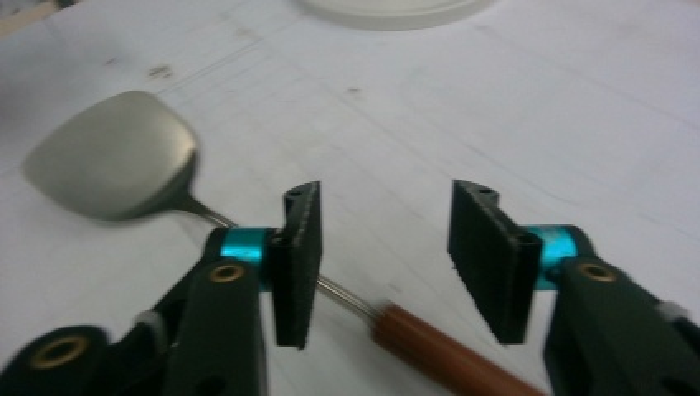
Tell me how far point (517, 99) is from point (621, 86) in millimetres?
67

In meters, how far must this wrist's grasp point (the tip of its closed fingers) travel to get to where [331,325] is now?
0.07

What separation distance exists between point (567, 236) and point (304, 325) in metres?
0.06

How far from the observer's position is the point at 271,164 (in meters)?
0.22

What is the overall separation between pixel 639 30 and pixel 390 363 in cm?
29.3

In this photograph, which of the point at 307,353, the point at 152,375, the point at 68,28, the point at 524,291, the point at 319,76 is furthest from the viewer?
the point at 68,28

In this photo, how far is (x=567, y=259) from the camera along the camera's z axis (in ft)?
0.23

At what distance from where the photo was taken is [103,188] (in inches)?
8.54

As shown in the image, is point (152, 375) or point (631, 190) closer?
point (152, 375)

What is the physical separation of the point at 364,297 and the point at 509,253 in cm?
10.0

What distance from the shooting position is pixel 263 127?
23.6 centimetres

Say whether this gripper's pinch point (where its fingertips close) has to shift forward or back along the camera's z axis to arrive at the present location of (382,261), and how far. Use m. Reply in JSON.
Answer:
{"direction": "forward", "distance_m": 0.061}

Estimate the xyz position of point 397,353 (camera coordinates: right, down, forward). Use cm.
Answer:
(1.9, 6.2, 14.1)

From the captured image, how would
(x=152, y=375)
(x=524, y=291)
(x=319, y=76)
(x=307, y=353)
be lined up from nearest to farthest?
(x=152, y=375), (x=524, y=291), (x=307, y=353), (x=319, y=76)

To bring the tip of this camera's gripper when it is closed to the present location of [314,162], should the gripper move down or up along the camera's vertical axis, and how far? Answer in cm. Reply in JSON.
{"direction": "up", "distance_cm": 2.7}

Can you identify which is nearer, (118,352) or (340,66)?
(118,352)

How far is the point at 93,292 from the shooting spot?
0.18m

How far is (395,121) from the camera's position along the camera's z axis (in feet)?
0.75

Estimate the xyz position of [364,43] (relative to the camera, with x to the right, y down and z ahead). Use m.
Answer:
(0.011, -0.120, 0.280)

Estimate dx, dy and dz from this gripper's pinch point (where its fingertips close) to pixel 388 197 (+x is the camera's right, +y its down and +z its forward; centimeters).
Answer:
(1.2, -0.7, 8.3)

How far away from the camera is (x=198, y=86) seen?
0.27 m

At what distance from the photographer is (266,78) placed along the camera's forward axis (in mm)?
266

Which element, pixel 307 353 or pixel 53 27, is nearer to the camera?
pixel 307 353

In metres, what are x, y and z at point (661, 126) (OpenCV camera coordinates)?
(0.181, -0.041, 0.207)

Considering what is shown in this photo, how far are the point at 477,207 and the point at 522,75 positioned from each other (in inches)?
7.73

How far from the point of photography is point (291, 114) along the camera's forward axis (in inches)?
9.45

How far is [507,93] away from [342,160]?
4.69 inches
